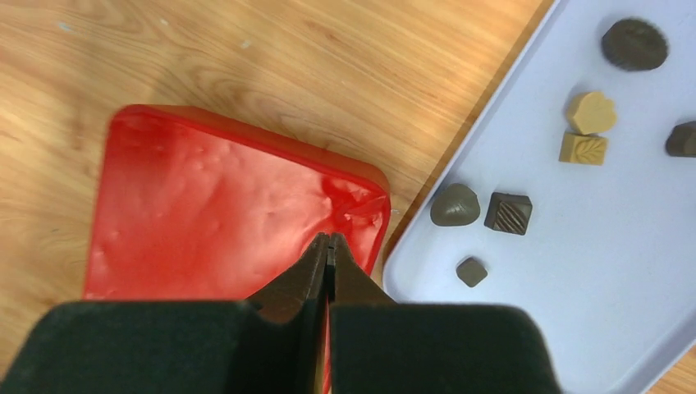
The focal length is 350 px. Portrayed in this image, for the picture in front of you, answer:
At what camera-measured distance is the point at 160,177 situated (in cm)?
21.6

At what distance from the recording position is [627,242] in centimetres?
25.5

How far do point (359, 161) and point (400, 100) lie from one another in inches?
2.06

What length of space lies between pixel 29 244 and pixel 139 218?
18.3 cm

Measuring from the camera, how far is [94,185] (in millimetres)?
297

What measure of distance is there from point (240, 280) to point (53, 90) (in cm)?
22.5

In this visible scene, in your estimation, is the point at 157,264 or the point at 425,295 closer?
the point at 157,264

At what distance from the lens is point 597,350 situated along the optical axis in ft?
0.90

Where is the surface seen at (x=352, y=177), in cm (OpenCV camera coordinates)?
(0.5, -1.0, 20.6)

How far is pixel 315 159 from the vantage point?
21.2 centimetres

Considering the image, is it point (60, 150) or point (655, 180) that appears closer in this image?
point (655, 180)

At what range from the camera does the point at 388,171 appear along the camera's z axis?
266 millimetres

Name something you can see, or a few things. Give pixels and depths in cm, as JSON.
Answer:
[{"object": "lavender tray", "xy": [590, 271], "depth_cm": 26.3}]

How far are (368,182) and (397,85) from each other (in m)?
0.09

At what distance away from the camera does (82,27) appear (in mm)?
268

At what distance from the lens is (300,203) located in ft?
0.69

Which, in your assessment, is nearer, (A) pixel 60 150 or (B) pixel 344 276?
(B) pixel 344 276

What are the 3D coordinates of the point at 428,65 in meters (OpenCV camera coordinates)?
(0.058, -0.091, 0.246)
